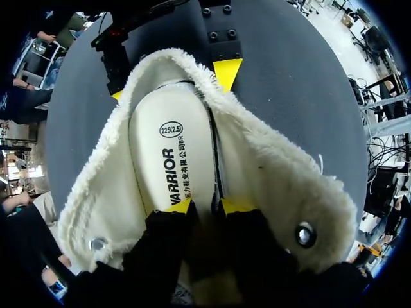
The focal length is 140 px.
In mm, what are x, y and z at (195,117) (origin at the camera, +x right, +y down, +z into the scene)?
(-9, -25, 98)

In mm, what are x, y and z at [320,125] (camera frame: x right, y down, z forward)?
(123, -28, 106)

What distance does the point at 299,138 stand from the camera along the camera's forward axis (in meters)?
0.110

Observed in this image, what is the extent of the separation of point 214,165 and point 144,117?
6.7 cm

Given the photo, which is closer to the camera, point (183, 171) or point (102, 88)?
point (183, 171)

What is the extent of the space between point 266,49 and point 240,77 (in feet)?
0.184

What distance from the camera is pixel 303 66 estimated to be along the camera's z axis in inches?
4.20

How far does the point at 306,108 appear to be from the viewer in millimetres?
108

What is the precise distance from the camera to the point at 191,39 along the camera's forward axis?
121 millimetres

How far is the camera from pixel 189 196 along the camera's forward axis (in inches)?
3.97

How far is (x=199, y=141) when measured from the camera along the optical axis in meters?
0.099

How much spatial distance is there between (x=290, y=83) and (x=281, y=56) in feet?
0.123

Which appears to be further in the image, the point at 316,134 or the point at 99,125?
the point at 99,125

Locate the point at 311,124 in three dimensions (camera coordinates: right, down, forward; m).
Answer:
(0.107, -0.028, 0.108)

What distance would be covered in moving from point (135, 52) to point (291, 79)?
0.645 ft

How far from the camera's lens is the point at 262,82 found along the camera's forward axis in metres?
0.113

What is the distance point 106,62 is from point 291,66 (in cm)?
19.4

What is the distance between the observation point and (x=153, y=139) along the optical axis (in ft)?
0.323

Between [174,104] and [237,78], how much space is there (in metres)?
0.067

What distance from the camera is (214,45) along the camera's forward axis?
0.079m

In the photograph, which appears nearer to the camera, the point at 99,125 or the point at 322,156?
the point at 322,156
